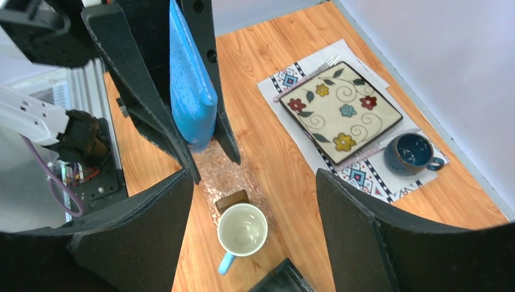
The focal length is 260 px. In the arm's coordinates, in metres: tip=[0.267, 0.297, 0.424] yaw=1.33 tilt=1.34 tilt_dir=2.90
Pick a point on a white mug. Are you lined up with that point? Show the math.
White mug: pixel (242, 224)
Where the gripper would land, going straight down: (252, 244)
Offset right in the picture ≈ -0.019 m
Offset up in the picture ≈ 0.035 m
Picture right, in the arm's axes = (cos(yaw), sin(yaw)) = (cos(1.33), sin(1.33)) = (0.238, 0.971)
Picture up, in the arm's axes = (-sin(yaw), cos(yaw)) = (-0.971, 0.238)
Move = offset right * picture right + offset up * picture up = -0.019 * (0.238, 0.971) + 0.035 * (-0.971, 0.238) = (-0.039, -0.010) m
New position = tip + move = (0.267, 0.297) + (-0.039, -0.010) = (0.228, 0.287) m
Length of the move = sqrt((-0.039)^2 + (-0.010)^2) = 0.040 m
Lined up (within 0.02 m)? 0.040 >= 0.02, so no
